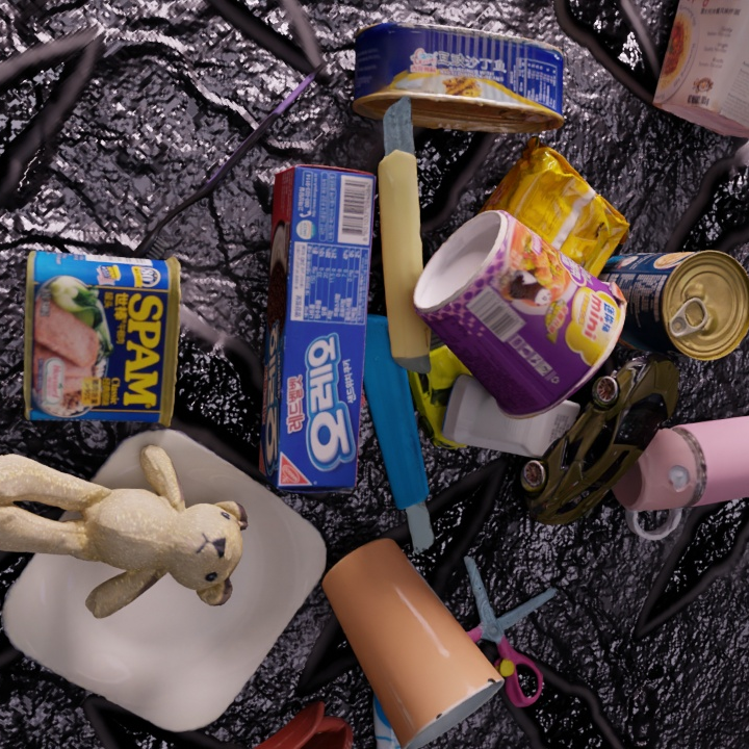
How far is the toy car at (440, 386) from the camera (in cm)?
68.0
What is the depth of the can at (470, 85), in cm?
63.7
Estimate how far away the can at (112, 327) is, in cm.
56.8
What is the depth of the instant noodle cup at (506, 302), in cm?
60.9
